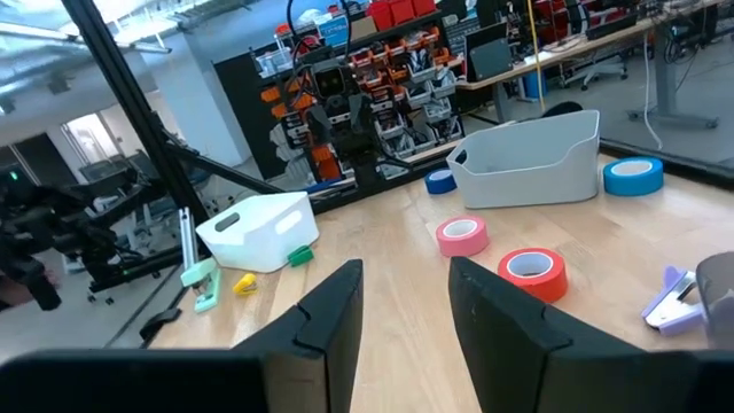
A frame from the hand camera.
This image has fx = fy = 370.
Is the gripper located right or left of the grey bin seen at (552,170) in the camera view?
left
Compare the red tape roll seen at (531,267) and the pink roll seen at (462,236): which one is farther from the gripper's fingertips?
pink roll
The red tape roll seen at (531,267) is the goal: which vertical direction on screen gets the grey bin seen at (552,170) there?
down
moving the gripper 22in forward: do the fingertips end up past the grey bin seen at (552,170)? True or false?
true
